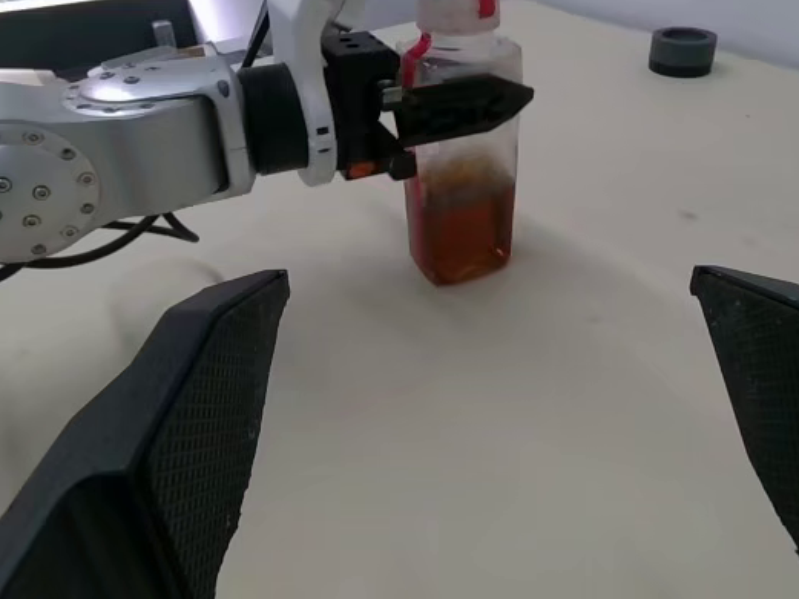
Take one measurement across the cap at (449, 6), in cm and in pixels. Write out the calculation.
Physical size ≈ 3.6 cm
Edge pixels: (417, 6), (499, 6)
Size in pixels = 499 - 417 = 82 px
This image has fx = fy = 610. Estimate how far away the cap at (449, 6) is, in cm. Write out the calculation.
Distance from the camera = focal length × physical size / size in pixels = 610 × 3.6 / 82 = 26.8 cm
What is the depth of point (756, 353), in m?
0.085
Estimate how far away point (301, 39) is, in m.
0.241
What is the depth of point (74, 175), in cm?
22.2
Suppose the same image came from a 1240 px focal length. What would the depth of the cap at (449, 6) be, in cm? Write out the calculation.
Distance from the camera = focal length × physical size / size in pixels = 1240 × 3.6 / 82 = 54.4 cm
